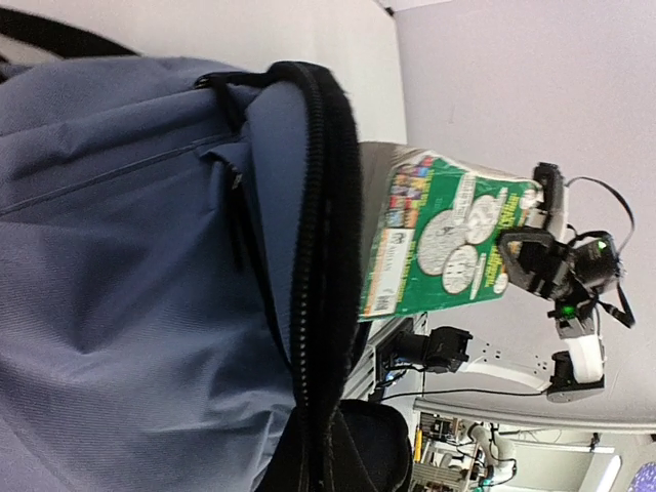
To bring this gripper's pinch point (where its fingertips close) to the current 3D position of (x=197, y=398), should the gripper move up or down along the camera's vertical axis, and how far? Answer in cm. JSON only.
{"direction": "down", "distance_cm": 4.8}

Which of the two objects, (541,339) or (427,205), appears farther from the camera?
(541,339)

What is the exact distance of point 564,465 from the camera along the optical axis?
3.152 meters

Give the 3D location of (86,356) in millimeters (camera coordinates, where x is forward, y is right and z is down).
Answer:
(145, -120, 60)

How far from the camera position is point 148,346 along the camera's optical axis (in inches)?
6.83

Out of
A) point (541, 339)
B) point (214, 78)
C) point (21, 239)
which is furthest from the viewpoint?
point (541, 339)

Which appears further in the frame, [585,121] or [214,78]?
[585,121]

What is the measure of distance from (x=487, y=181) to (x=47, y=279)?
1.000 ft

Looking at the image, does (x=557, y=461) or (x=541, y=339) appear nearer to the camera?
(x=541, y=339)

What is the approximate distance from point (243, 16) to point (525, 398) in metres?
0.970

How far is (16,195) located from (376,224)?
207 millimetres

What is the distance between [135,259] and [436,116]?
772 mm

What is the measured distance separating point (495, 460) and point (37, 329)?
235.5 cm

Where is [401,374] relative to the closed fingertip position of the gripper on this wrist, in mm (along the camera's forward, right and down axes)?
(619, 179, 243)

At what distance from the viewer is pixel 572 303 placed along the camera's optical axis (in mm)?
377

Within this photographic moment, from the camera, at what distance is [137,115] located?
0.160 meters

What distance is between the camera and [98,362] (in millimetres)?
150

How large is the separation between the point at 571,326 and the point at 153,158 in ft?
1.642

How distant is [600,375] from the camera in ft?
1.362

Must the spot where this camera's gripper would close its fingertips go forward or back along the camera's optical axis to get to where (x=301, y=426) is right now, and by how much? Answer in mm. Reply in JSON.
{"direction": "back", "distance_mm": 19}

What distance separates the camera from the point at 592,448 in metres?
1.785

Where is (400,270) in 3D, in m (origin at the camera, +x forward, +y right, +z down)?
(0.250, 0.059, 0.022)

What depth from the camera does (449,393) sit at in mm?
837

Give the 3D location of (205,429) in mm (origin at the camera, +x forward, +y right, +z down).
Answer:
(201, -76, 127)

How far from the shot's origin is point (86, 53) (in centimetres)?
18.9

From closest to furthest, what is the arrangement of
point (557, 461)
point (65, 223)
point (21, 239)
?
point (21, 239) → point (65, 223) → point (557, 461)

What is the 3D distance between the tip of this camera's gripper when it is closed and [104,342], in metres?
0.128
